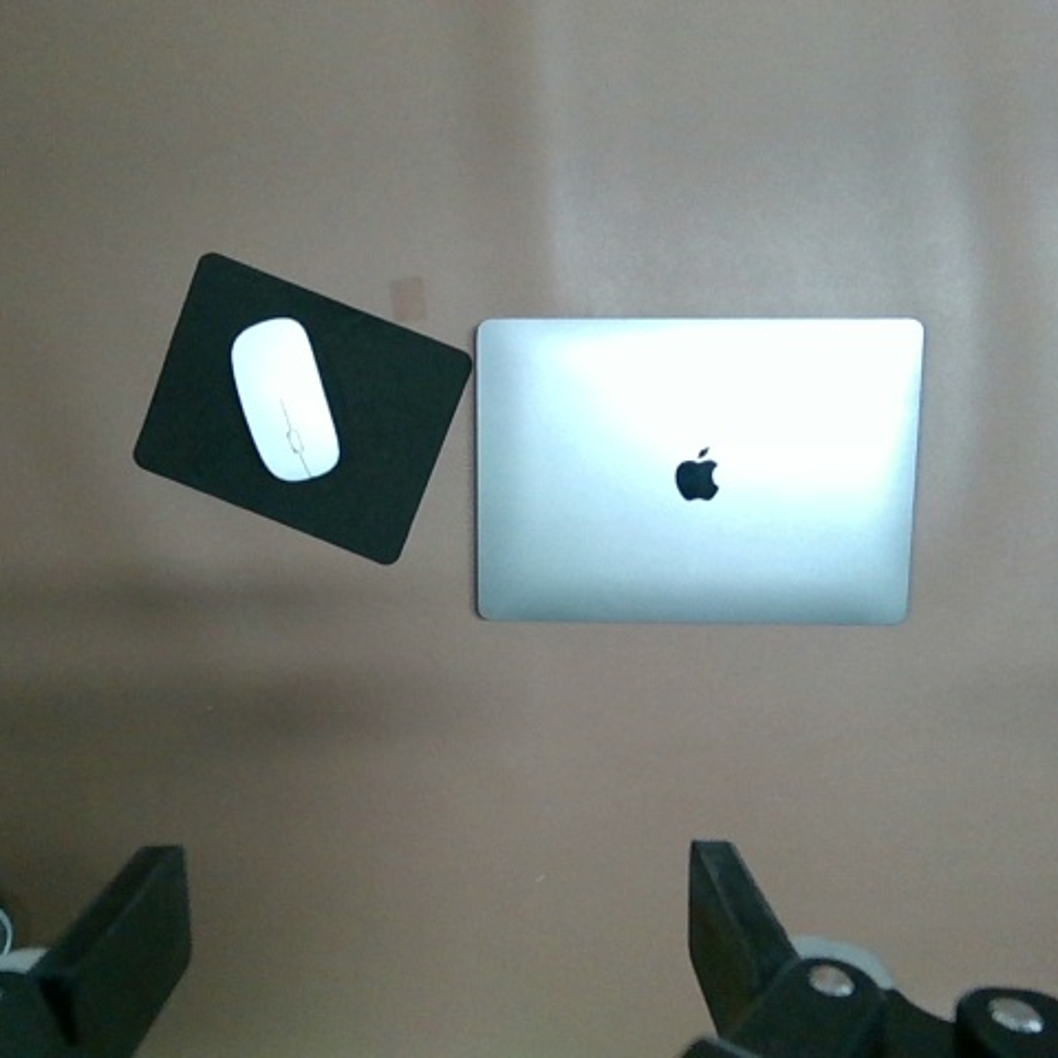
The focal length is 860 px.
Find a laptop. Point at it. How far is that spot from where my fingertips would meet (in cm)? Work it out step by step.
Where the fingertips would meet: pixel (442, 861), depth ≈ 16.4 cm
Laptop: pixel (706, 472), depth ≈ 59.2 cm
Ahead = object depth - fingertip depth = 59.2 - 16.4 = 42.8 cm
Right of the fingertips ≈ 15.6 cm
Down from the fingertips ≈ -10.8 cm
Total distance = √(ahead² + right² + down²) = √(42.8² + 15.6² + (-10.8)²) = 46.8 cm
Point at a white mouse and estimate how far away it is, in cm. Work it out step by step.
Position in the image: (272, 353)
Opposite edges: (260, 322), (306, 478)
Size in the image = √((306 - 260)² + (478 - 322)²) = 163 px
Actual size ≈ 11.2 cm
Distance from the camera = focal length × actual size / size in the image = 860 × 11.2 / 163 = 59.1 cm
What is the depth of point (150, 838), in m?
0.657
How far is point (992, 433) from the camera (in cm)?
58.5
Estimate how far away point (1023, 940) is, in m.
0.629
